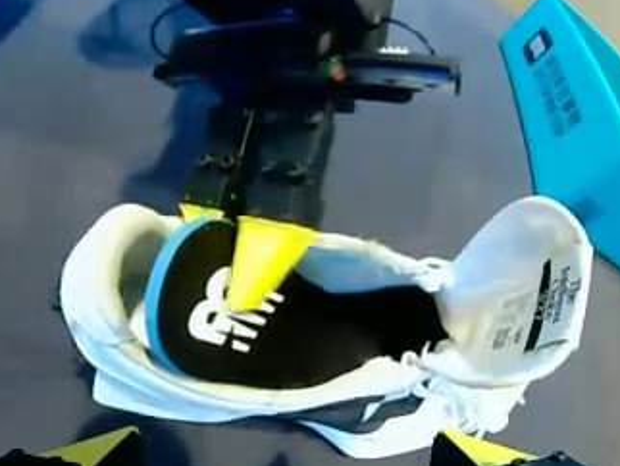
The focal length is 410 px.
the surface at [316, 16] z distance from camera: 13.3 cm
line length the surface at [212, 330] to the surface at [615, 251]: 50.9 cm
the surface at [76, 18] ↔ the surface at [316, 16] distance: 30.7 cm
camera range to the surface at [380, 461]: 22.9 cm
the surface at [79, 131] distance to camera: 25.4 cm
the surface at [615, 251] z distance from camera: 41.6 cm
